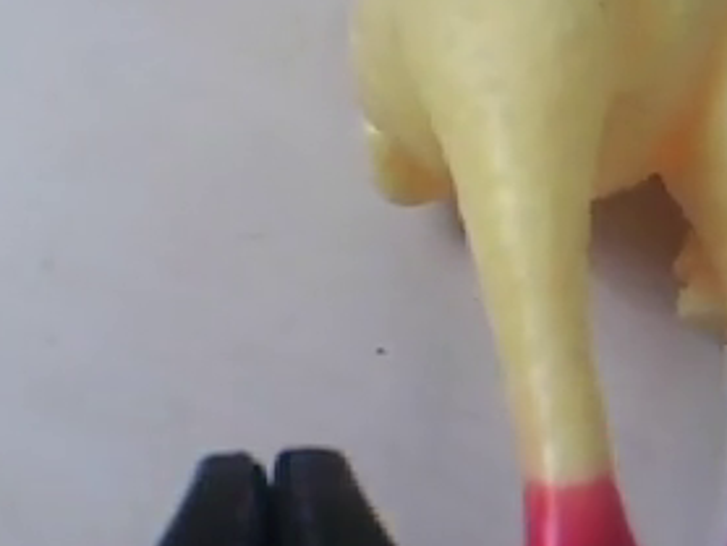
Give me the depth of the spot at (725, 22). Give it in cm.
24.1 cm
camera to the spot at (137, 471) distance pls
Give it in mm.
291 mm
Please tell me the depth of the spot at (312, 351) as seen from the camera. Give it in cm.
29.4 cm
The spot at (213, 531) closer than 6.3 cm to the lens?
No
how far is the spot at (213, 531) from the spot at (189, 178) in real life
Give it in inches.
8.2 in
